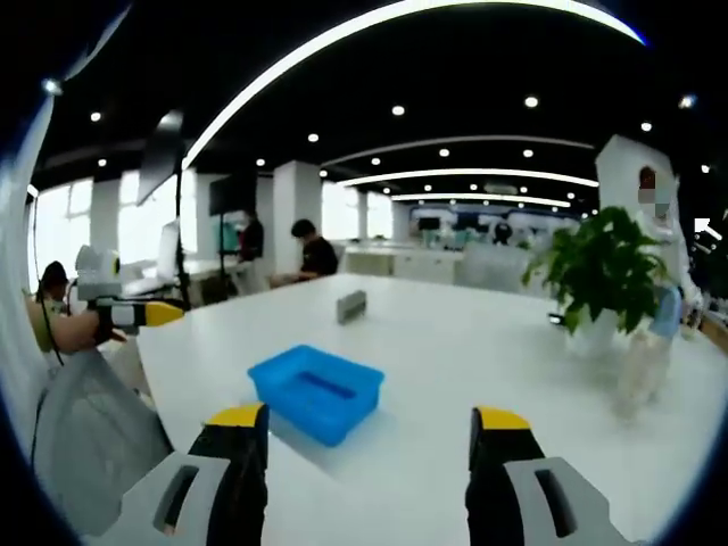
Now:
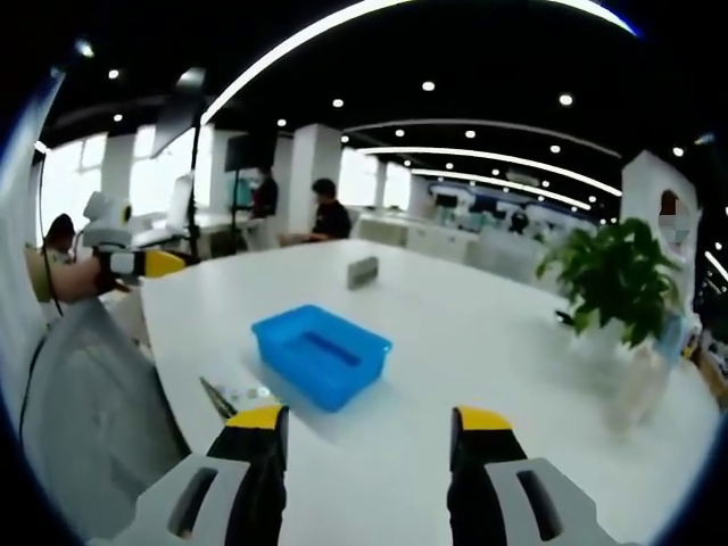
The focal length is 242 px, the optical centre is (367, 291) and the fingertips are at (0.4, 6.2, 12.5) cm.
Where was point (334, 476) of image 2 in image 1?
[339, 506]
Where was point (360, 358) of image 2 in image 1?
[355, 392]
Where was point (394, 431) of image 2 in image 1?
[394, 458]
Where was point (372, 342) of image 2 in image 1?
[366, 375]
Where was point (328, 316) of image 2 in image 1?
[321, 355]
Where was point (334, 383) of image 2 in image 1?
[332, 419]
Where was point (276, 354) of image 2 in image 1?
[274, 395]
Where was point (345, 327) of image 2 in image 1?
[338, 363]
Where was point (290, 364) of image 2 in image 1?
[288, 404]
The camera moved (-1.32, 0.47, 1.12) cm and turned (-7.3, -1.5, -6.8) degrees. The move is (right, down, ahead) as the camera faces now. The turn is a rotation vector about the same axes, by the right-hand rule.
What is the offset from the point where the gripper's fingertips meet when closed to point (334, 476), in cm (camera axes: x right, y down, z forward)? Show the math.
Same point in image 1: (339, 506)
Lens distortion: too large to triangulate
Depth by eye ≈ 17.9 cm
Right of the camera ≈ -3.0 cm
Down from the camera ≈ 17.4 cm
From the fingertips = (right, down, depth) - fingertips = (-3.0, 17.4, 17.9) - (0.4, 6.2, 12.5) = (-3.4, 11.2, 5.4) cm
Between the fingers? no
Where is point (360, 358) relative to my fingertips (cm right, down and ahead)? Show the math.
Same point in image 1: (355, 392)
Lens distortion: small
Without the rotation = (355, 392) rotated by (7.3, 1.5, 6.8) degrees = (352, 356)
Shift in x = 352 - 360 = -8 px, too small to triangulate
Depth by eye ≈ 34.9 cm
Right of the camera ≈ -1.1 cm
Down from the camera ≈ 9.9 cm
From the fingertips = (right, down, depth) - fingertips = (-1.1, 9.9, 34.9) - (0.4, 6.2, 12.5) = (-1.5, 3.7, 22.4) cm
Between the fingers? no
